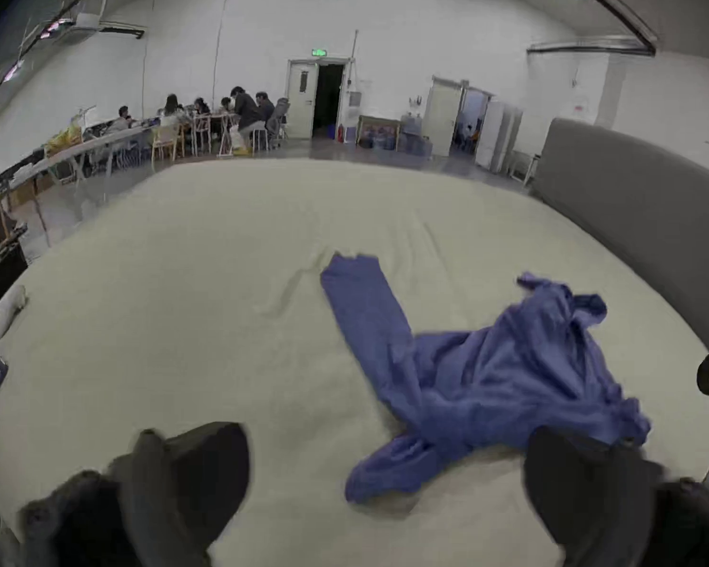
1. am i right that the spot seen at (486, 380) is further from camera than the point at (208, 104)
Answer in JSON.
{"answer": false}
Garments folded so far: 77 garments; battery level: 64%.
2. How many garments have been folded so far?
77 garments
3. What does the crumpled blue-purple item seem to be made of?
It seems to be made of soft fabric.
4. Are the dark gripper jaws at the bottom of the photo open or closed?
Open
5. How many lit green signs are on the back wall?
There is one lit green sign.
